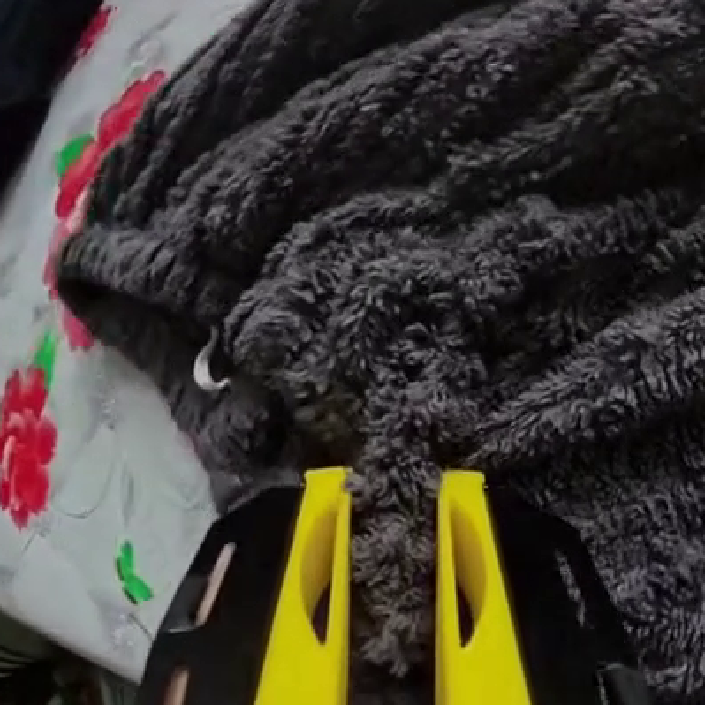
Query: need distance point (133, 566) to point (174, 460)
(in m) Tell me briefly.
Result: Point (133, 566) and point (174, 460) are 0.076 m apart.
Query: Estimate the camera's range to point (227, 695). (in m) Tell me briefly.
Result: Point (227, 695) lies at roughly 0.061 m from the camera.
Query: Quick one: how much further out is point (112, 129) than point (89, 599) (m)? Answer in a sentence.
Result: The camera's distance to point (112, 129) is greater than its distance to point (89, 599) by 0.066 m.
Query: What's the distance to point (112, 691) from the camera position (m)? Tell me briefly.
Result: Measured from the camera, point (112, 691) is 0.767 m away.
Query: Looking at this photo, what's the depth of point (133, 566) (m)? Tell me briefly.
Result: The depth at point (133, 566) is 0.273 m.
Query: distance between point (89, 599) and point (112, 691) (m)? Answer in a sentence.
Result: The real-world distance between point (89, 599) and point (112, 691) is approximately 0.735 m.
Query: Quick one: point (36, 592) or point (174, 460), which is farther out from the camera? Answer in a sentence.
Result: When point (174, 460) and point (36, 592) are compared by camera distance, the farther is point (36, 592).
